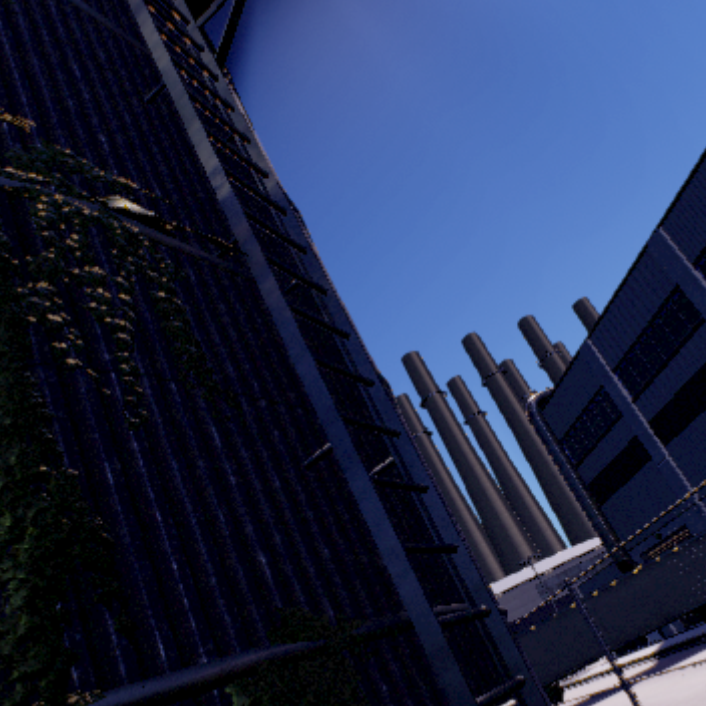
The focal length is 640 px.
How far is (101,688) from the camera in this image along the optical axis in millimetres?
2553

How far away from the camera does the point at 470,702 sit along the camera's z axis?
329 cm

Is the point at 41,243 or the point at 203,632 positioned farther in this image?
the point at 41,243

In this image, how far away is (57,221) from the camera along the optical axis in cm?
411

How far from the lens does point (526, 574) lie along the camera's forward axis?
61110mm

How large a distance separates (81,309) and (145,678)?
212 cm

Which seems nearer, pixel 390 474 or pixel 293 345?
pixel 293 345

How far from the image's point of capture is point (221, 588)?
318cm

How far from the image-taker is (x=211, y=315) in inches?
189

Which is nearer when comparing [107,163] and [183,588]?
[183,588]

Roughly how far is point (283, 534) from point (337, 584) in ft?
1.52

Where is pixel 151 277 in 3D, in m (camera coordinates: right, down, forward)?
(-1.29, -0.46, 4.48)

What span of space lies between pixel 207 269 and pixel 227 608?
284 cm

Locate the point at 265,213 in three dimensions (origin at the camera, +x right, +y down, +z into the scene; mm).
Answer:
(-893, -1452, 7309)

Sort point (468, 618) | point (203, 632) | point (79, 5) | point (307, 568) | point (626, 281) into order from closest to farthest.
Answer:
point (203, 632)
point (307, 568)
point (468, 618)
point (79, 5)
point (626, 281)

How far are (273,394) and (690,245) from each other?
84.2 ft

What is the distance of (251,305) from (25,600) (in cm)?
311

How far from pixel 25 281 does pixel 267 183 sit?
10.7 ft

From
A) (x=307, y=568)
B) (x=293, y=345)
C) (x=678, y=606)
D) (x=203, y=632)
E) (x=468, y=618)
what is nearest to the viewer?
(x=203, y=632)

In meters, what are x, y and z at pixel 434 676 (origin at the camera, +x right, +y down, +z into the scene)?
(0.53, 2.09, 3.89)

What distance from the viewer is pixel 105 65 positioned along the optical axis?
626cm

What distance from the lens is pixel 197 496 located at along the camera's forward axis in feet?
11.5

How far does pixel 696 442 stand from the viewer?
1086 inches
